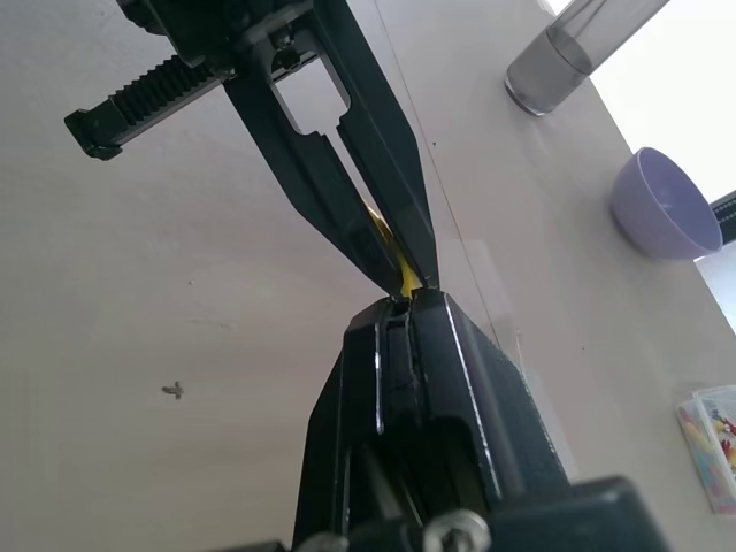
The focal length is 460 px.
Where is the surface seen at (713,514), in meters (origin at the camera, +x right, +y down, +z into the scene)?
(0.281, 0.192, 0.359)

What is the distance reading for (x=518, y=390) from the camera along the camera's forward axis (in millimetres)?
65

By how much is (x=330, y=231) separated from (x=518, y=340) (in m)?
0.233

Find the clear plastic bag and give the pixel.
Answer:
(497, 282)

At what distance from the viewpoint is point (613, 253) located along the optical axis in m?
0.453

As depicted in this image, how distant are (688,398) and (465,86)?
35.8cm

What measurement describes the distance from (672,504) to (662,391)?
0.099 meters

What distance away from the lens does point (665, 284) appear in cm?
49.8

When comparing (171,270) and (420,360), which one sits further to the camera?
(171,270)

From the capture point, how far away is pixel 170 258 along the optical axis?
0.190 meters

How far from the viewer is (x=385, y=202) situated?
107mm

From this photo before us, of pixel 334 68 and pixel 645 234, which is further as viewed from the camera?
pixel 645 234

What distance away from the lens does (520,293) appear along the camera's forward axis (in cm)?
33.0

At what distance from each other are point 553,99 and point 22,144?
50.1 cm

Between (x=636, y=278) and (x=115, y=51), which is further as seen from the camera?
(x=636, y=278)

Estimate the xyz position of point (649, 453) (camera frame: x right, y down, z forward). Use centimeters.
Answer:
(21.9, 13.6, 34.2)

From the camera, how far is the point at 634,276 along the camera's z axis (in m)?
0.458

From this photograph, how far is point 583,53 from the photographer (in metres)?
0.465
